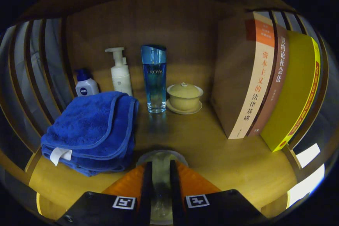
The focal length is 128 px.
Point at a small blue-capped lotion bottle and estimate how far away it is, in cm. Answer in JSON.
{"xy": [86, 85], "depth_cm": 30.8}
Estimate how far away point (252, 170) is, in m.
0.164
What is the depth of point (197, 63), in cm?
31.8
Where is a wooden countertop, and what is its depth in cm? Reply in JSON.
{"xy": [225, 163], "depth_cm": 19.2}
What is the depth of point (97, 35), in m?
0.259
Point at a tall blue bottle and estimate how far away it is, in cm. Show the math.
Position in the image: (153, 79)
Edge pixels: (144, 79), (165, 78)
Size in pixels = sqrt((165 - 144)^2 + (79 - 78)^2) = 21 px
Physical size ≈ 4.9 cm
Distance = focal length * physical size / size in pixels = 128 * 4.9 / 21 = 29.9 cm
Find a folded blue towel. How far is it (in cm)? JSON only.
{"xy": [93, 132], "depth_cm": 17.6}
